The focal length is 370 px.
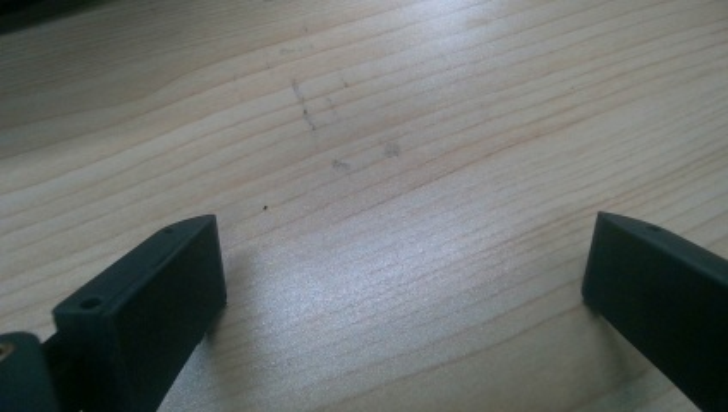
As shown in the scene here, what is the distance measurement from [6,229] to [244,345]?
8.4 cm

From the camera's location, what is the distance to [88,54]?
5.57 inches

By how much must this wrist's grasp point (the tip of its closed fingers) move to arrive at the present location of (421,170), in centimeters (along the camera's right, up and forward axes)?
(0.8, 1.9, 0.5)

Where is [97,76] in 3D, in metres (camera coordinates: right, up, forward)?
(-0.099, 0.048, 0.137)

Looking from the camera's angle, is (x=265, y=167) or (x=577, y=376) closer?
(x=577, y=376)

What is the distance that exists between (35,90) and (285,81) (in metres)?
0.091

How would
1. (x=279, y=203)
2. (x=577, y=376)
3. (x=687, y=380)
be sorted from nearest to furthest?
1. (x=687, y=380)
2. (x=577, y=376)
3. (x=279, y=203)

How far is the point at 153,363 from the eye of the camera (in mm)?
63

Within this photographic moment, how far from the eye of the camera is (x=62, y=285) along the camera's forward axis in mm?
105

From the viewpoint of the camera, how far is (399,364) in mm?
96

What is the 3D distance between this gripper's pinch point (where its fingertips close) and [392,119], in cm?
3.9

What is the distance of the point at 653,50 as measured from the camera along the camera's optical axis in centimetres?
13.9

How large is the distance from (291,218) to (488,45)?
9.9 cm

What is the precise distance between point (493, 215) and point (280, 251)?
6.4cm

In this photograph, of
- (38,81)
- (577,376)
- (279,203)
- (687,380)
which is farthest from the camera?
(38,81)

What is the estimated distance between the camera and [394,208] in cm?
11.3

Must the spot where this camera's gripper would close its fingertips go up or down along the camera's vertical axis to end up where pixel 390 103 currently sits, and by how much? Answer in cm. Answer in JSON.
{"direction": "up", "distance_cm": 4.3}

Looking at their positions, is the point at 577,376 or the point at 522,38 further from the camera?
the point at 522,38

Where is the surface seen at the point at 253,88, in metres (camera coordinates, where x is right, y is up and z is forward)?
(-0.040, 0.042, 0.133)

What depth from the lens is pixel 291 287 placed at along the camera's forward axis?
4.10 inches

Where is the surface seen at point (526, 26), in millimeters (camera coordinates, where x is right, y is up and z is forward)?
(63, 70, 145)

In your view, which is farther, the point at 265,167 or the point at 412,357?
the point at 265,167

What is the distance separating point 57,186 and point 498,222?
139 mm

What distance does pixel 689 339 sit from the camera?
0.211ft

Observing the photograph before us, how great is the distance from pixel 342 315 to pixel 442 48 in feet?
0.339

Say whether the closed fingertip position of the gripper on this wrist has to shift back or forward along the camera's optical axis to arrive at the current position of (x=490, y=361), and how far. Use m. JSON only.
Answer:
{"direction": "back", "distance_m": 0.018}

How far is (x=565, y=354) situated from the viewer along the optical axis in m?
0.096
